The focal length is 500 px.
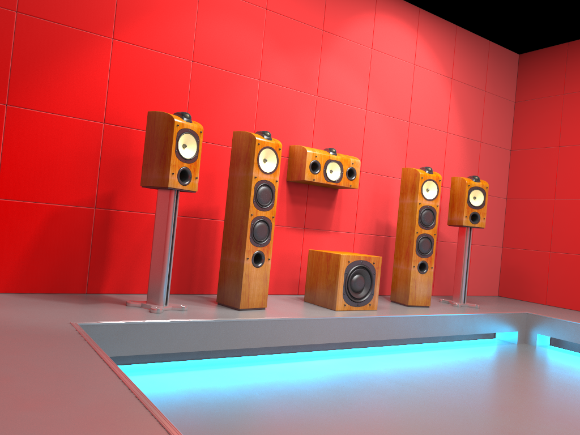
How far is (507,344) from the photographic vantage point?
155 inches

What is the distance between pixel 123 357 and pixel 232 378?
0.55m

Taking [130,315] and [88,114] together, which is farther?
[88,114]

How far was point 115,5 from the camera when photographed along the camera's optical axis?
2.95 meters

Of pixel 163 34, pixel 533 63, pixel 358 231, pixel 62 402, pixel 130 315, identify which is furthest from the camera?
pixel 533 63

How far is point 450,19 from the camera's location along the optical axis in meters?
4.59

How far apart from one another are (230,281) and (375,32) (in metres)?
2.44

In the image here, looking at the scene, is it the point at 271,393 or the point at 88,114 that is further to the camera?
the point at 88,114

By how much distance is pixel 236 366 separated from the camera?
2.62 metres

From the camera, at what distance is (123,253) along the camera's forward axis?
3.03m

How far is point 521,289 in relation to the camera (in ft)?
16.2

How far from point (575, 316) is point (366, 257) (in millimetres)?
2044

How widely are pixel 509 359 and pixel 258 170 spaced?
83.7 inches

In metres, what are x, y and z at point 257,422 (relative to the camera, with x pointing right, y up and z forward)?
(-0.12, -0.78, 1.90)

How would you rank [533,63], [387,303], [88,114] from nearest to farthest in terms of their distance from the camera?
1. [88,114]
2. [387,303]
3. [533,63]

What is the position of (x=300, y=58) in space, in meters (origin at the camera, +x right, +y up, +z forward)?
(0.08, 1.17, 3.68)

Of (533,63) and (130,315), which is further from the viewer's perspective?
(533,63)

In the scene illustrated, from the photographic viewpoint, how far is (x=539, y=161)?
490cm

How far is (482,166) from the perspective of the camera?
4.92 metres

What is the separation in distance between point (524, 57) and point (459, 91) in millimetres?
1043

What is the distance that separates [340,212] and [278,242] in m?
0.60

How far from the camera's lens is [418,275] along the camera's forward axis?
3.71 m

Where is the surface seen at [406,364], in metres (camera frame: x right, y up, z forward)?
(0.70, -0.88, 3.00)
